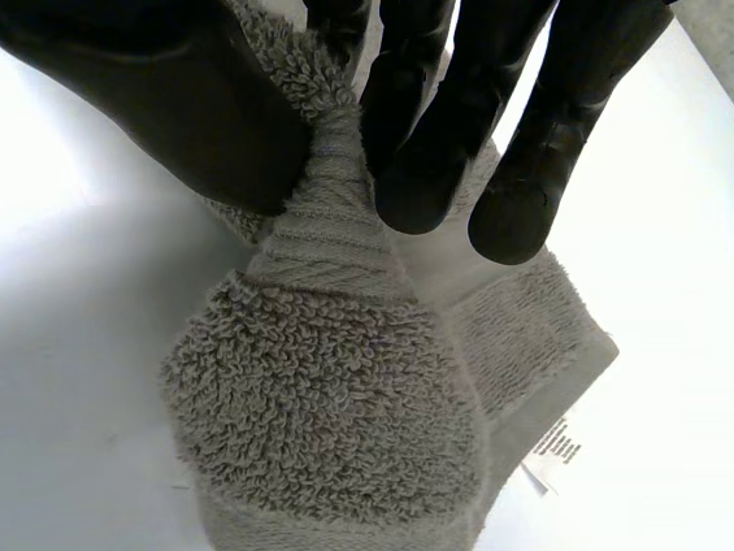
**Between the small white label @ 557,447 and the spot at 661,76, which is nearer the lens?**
the small white label @ 557,447

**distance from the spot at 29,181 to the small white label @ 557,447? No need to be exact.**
about 25 cm

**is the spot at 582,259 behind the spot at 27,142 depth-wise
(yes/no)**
yes

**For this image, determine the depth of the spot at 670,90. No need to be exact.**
about 51 cm

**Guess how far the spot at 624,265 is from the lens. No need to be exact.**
about 33 cm

